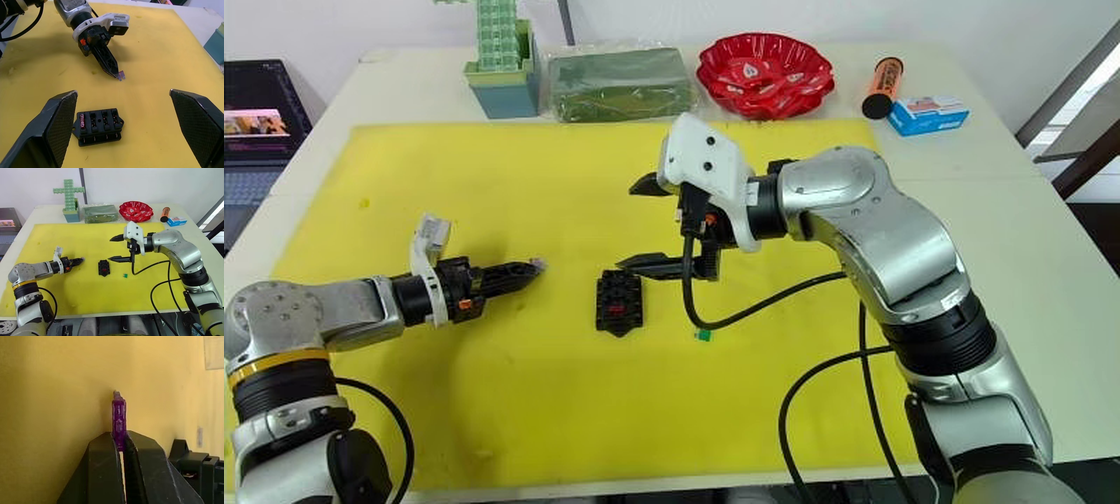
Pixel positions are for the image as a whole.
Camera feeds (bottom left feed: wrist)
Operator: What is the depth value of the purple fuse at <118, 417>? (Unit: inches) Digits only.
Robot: 4
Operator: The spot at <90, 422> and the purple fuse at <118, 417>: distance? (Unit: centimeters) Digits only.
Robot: 1
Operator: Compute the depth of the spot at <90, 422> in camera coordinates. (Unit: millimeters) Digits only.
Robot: 97
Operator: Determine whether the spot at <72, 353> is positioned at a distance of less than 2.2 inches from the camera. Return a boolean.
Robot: False
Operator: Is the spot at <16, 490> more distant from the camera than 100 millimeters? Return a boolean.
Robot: False
